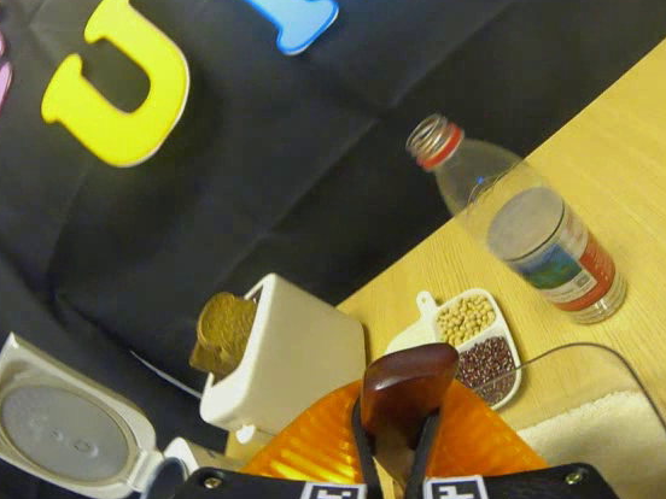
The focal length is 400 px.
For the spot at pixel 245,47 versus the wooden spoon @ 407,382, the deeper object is the spot at pixel 245,47.
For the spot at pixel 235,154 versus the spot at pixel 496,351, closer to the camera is the spot at pixel 496,351.
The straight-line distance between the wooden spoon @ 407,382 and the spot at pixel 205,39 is 641 mm.
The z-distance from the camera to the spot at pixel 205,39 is 521 mm.
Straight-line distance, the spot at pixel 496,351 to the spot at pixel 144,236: 689 mm.
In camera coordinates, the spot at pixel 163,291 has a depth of 793 mm.
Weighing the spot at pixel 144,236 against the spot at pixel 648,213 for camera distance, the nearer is the spot at pixel 648,213.
